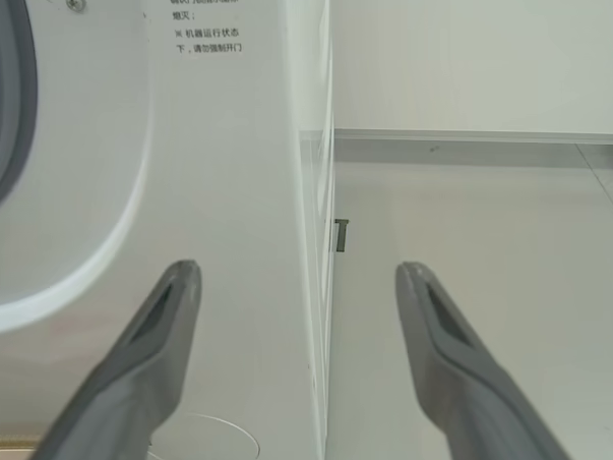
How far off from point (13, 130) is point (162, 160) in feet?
0.28

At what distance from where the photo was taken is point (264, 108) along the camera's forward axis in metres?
0.23

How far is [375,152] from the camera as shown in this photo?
3.230 ft

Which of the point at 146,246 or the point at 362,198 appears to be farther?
the point at 362,198

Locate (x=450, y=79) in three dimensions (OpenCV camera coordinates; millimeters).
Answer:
(216, -227, 784)

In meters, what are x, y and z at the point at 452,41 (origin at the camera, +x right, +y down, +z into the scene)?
(0.209, -0.272, 0.751)

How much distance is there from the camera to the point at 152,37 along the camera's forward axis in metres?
0.21

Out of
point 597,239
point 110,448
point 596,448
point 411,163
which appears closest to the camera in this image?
point 110,448

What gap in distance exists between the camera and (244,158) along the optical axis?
246 mm

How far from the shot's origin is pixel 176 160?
24.8cm

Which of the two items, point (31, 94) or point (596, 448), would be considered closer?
point (31, 94)

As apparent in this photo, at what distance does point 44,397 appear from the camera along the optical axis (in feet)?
1.24

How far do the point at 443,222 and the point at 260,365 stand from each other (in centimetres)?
52.3

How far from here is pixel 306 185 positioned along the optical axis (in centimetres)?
27.5

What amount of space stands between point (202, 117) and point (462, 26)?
0.61 meters

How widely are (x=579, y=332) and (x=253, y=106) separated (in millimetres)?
535

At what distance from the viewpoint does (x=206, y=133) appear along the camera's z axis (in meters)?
0.24

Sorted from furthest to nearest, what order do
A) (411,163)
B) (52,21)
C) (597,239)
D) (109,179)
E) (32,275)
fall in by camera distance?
(411,163) → (597,239) → (32,275) → (109,179) → (52,21)

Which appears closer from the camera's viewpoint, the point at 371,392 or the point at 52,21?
the point at 52,21

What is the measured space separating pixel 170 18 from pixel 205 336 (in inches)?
7.75

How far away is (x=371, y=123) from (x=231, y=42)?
64.3 centimetres

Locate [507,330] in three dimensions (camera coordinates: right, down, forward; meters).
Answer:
(0.243, 0.121, 0.610)

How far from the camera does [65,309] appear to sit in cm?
31.5
